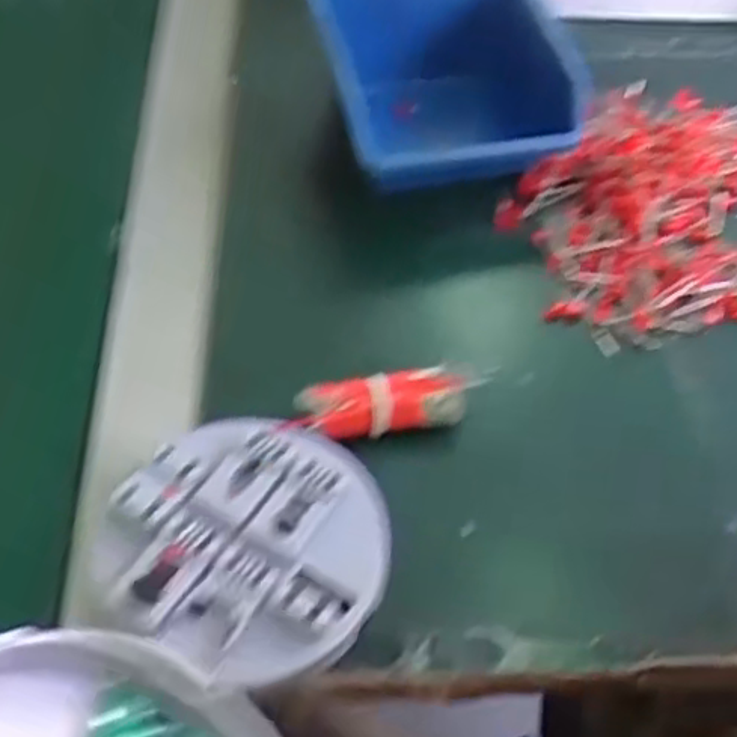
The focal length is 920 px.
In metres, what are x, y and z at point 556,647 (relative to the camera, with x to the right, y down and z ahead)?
(0.068, 0.100, 0.328)

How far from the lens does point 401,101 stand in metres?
0.500

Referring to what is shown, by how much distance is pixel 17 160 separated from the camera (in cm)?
88.0

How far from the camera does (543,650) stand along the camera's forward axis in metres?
0.326

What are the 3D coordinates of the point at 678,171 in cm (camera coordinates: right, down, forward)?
(15.3, -9.7, 45.6)

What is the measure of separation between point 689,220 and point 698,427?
0.115 metres

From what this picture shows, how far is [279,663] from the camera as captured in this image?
11.97 inches

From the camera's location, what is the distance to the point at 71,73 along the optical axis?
2.587 ft

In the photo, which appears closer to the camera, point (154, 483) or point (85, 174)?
point (154, 483)

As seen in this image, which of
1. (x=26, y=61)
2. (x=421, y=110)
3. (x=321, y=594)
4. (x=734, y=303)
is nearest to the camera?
(x=321, y=594)

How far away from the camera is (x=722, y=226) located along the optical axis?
45.5cm

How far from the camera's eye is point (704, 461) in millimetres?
378

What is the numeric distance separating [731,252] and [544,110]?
5.29 inches

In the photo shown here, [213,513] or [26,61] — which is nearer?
[213,513]

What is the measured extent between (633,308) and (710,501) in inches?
3.86

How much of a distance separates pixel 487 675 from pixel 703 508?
4.43 inches

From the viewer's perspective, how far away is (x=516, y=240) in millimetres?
451

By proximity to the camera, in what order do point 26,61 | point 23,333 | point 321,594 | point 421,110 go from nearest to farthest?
point 321,594
point 421,110
point 26,61
point 23,333

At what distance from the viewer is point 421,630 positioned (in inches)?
12.96

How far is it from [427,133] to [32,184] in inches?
20.97

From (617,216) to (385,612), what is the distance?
23.0 centimetres

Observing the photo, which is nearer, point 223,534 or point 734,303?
point 223,534

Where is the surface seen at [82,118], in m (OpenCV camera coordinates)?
(-0.251, -0.219, 0.823)
